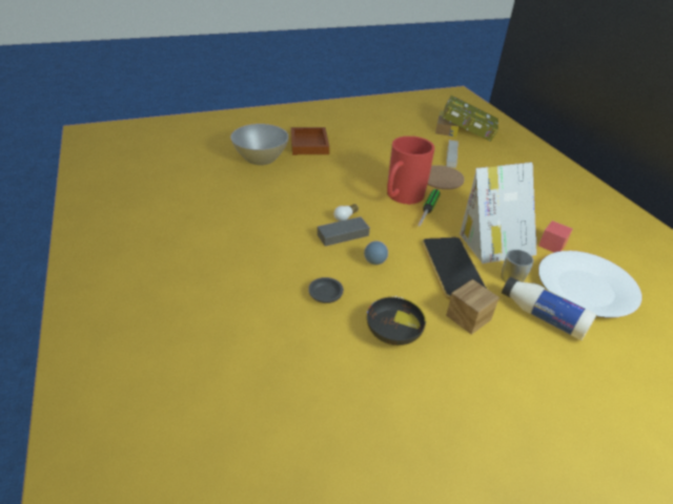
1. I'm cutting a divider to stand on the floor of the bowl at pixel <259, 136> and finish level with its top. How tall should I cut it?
5 cm
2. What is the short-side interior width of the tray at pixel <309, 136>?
7 cm
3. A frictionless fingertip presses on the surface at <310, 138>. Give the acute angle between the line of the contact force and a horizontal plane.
88°
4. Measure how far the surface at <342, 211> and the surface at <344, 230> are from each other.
5 cm
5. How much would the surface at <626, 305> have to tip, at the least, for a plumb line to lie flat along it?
69°
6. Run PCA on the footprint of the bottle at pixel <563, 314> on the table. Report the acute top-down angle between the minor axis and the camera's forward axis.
40°
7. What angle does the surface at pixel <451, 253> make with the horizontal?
0°
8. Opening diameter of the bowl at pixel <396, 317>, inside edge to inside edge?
8 cm
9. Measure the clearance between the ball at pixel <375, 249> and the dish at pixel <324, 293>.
7 cm
